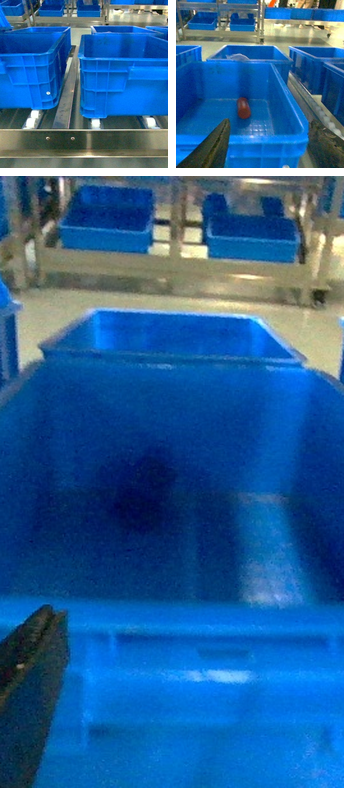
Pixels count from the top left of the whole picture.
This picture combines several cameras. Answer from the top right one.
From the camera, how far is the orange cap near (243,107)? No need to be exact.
0.49m

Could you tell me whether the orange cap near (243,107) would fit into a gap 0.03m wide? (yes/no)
no

